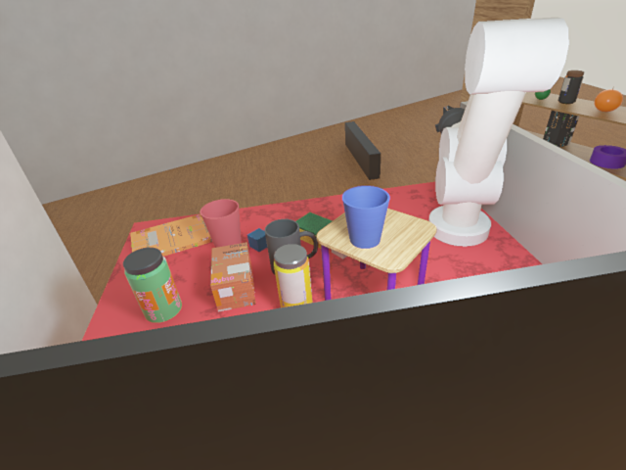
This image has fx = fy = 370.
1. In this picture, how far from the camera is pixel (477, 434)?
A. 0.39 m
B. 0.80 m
A.
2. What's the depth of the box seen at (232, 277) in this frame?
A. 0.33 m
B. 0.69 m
B.
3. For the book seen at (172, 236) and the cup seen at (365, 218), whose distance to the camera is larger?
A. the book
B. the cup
A.
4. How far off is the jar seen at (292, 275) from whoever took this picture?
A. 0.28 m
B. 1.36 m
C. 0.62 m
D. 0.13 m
C.
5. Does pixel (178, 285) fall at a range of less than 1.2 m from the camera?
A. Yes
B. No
A.
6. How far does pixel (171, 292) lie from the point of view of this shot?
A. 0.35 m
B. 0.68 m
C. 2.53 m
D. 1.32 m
B.
